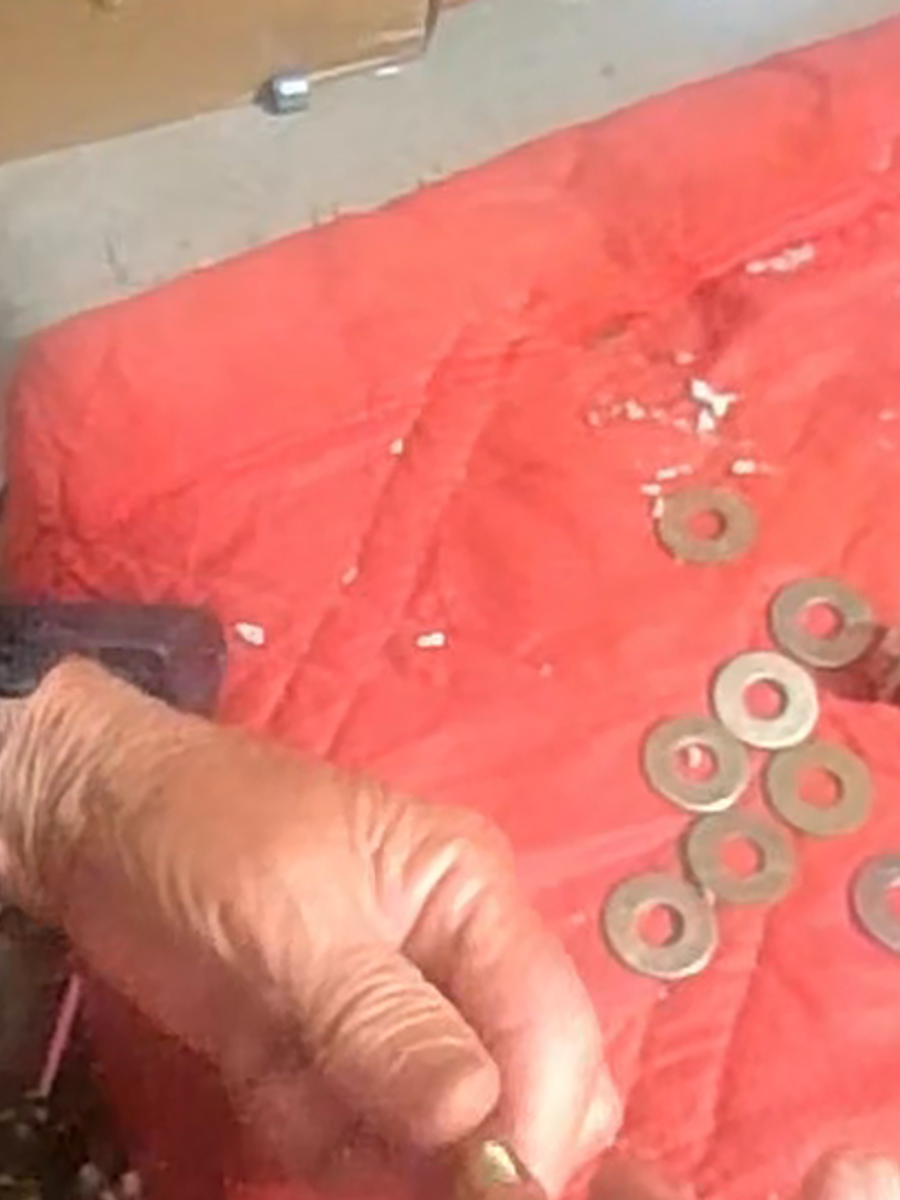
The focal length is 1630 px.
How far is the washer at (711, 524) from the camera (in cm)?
42.1
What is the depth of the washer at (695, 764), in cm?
38.8
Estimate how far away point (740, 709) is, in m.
0.393
